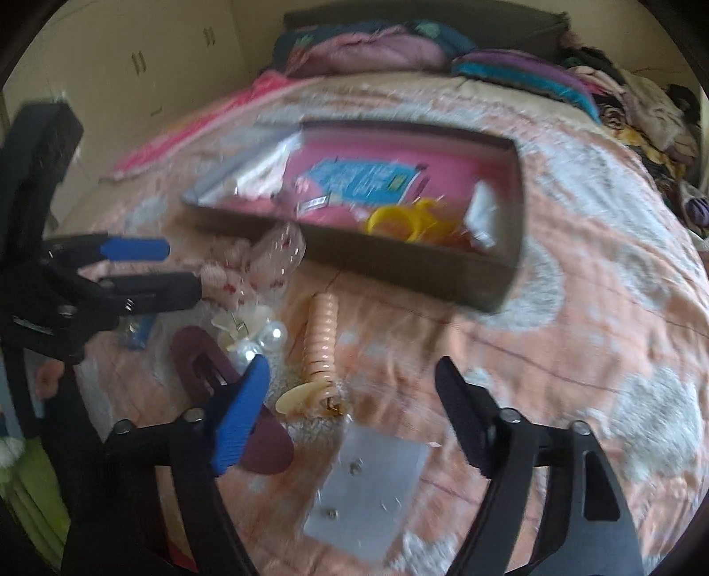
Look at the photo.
(1) Estimate the camera's range to point <544, 309>.
Solution: ~5.6 in.
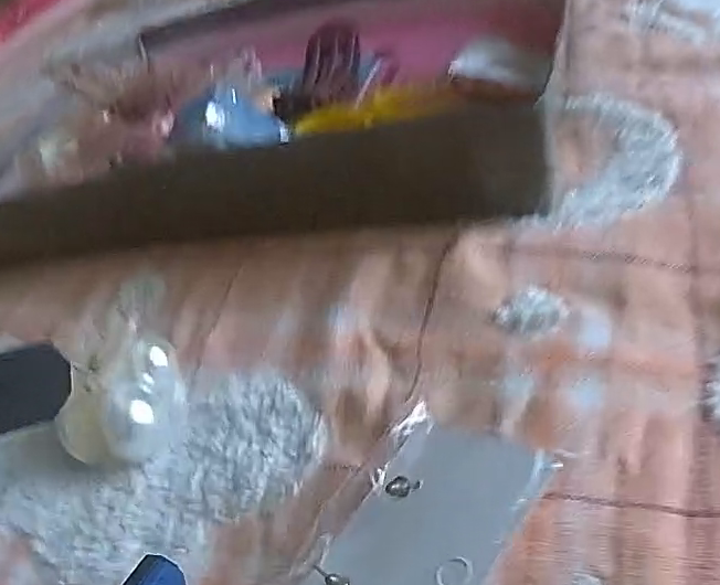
(2) Estimate the camera's range to point <41, 551>.
Solution: ~6.9 in.
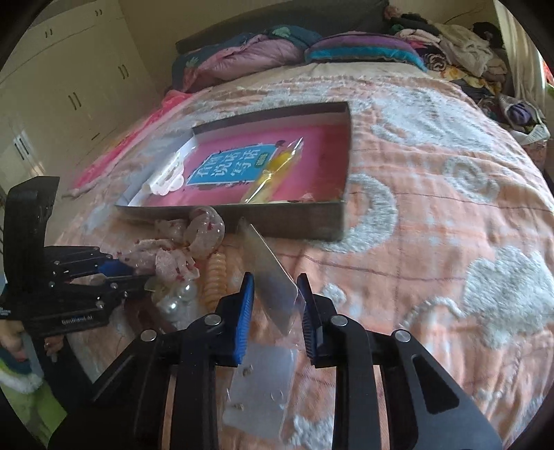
(3) Estimate the camera's range to point <317, 113>.
Solution: ~11.3 in.
